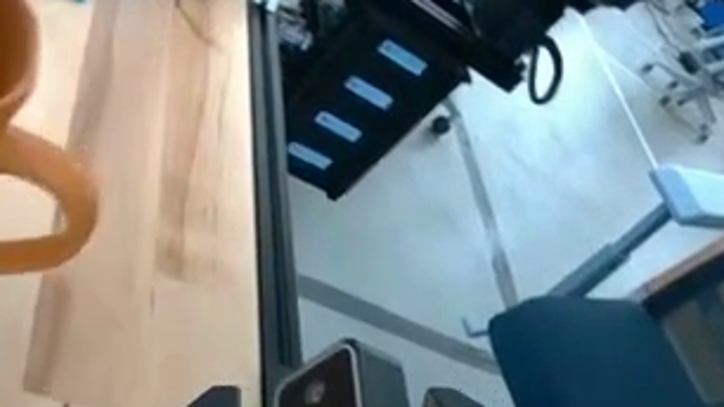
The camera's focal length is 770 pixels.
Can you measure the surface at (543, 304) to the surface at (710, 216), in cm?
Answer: About 26.1cm apart.
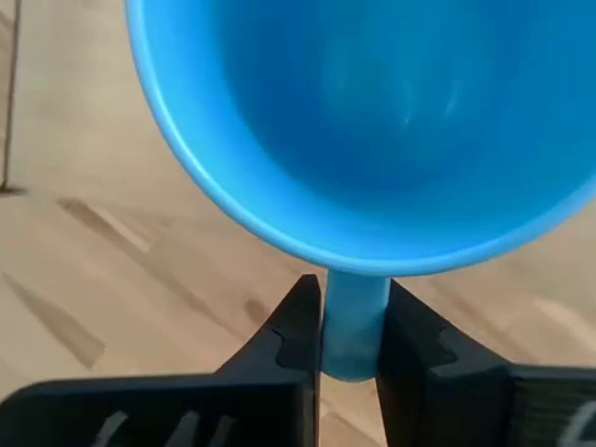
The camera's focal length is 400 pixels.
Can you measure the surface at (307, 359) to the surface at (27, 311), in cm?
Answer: About 40.8cm apart.
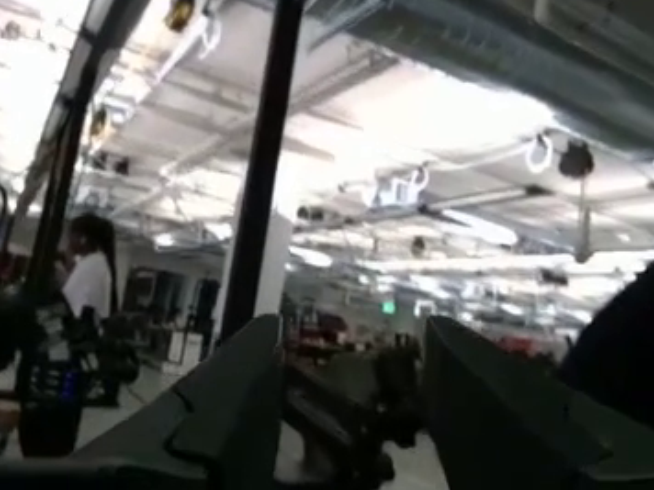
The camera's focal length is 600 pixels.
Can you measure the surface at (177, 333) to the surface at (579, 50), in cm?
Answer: About 431.7cm apart.
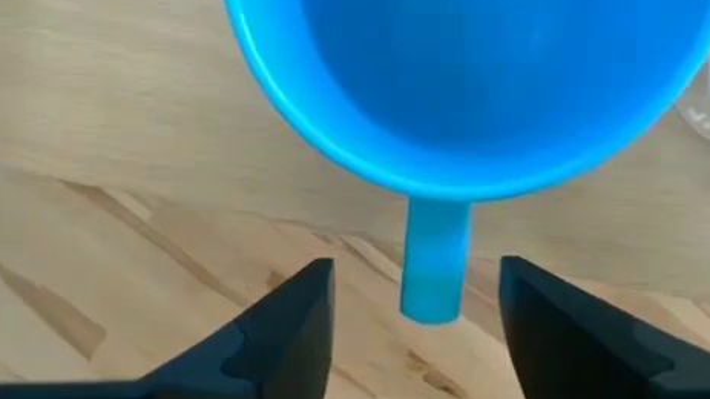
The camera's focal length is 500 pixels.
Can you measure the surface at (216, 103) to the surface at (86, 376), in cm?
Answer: About 31.9cm apart.
